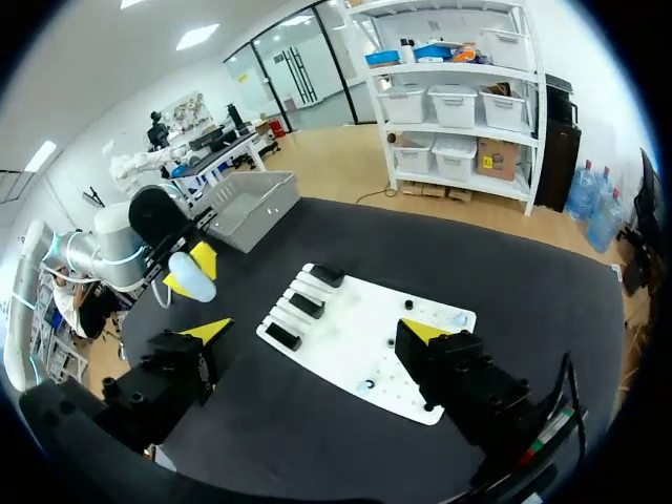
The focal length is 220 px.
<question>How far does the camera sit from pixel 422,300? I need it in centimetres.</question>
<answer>28.3 centimetres</answer>
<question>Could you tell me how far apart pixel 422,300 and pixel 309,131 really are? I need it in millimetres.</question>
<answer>4125 millimetres</answer>
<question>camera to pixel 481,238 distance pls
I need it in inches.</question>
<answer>12.5 inches</answer>
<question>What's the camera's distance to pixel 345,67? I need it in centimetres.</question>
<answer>260.2 centimetres</answer>
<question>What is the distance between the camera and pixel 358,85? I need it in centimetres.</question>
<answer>277.7 centimetres</answer>
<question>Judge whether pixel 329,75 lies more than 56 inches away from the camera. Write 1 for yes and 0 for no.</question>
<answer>1</answer>
